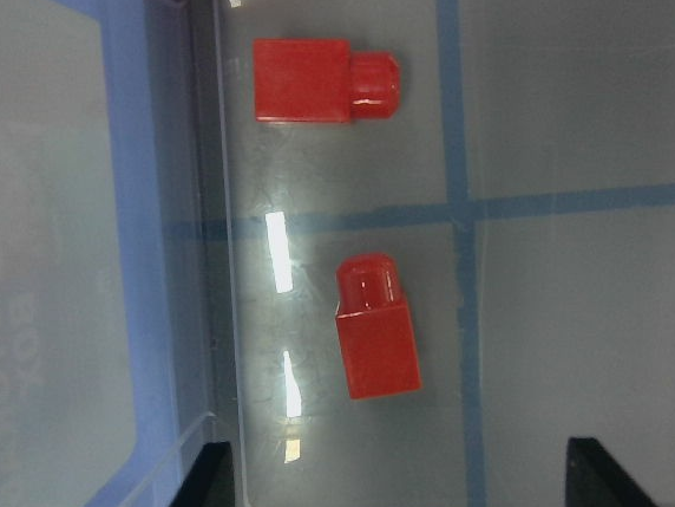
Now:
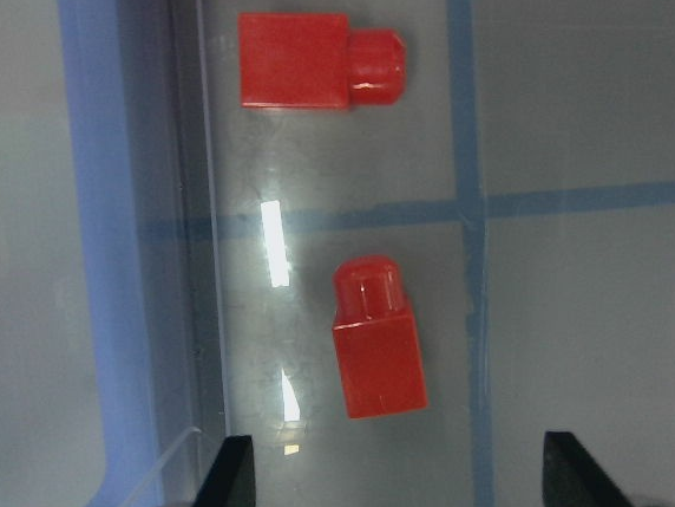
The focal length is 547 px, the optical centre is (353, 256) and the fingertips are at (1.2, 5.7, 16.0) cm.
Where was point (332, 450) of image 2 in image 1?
[336, 432]
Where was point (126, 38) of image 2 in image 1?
[154, 60]
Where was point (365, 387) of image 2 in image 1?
[365, 370]
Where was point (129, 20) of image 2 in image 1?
[156, 45]
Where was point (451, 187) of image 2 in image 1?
[443, 192]
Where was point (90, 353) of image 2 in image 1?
[124, 337]
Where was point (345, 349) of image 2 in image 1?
[346, 336]
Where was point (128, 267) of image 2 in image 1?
[155, 263]
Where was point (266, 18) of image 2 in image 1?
[276, 43]
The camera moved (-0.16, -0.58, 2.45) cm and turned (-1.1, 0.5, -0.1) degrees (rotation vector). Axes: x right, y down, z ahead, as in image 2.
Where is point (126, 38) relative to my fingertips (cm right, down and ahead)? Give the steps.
Same point in image 1: (154, 60)
Lens distortion: small
Corrected for the turn = (154, 60) rotated by (1.1, -0.5, 0.1) degrees = (147, 47)
Shift in x = 147 - 126 = 21 px
Pixels from centre = 147 - 353 = -206 px
Depth = (focal length * move right - pixels from centre * move ahead) / shift = (547 * (-0.16) - (-206) * 2.45) / 21 = (-87.52 - (-504.7)) / 21 = 417.18 / 21 = 19.9 cm
Right of the camera = (x - centre x) * depth / focal length = (126 - 353) * 19.9 / 547 = -8.3 cm
Down from the camera = (y - centre y) * depth / focal length = (38 - 256) * 19.9 / 547 = -7.9 cm
Offset = (right, down, depth) - fingertips = (-8.3, -7.9, 19.9) - (1.2, 5.7, 16.0) = (-9.5, -13.6, 3.9) cm
If I closed now, would that point be between the fingertips? no
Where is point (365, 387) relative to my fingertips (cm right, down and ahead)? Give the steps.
Same point in image 1: (365, 370)
Lens distortion: small
Corrected for the turn = (365, 370) rotated by (1.1, -0.5, 0.1) degrees = (360, 359)
Shift in y = 359 - 387 = -28 px
Pixels from centre = 359 - 256 = 103 px
Depth = (focal length * move down - pixels from centre * move ahead) / shift = (547 * (-0.58) - 103 * 2.45) / (-28) = (-317.26 - 252.35) / (-28) = -569.61 / (-28) = 20.3 cm
Right of the camera = (x - centre x) * depth / focal length = (365 - 353) * 20.3 / 547 = 0.4 cm
Down from the camera = (y - centre y) * depth / focal length = (387 - 256) * 20.3 / 547 = 4.9 cm
Offset = (right, down, depth) - fingertips = (0.4, 4.9, 20.3) - (1.2, 5.7, 16.0) = (-0.8, -0.8, 4.3) cm
If I closed now, would that point be between the fingertips? no
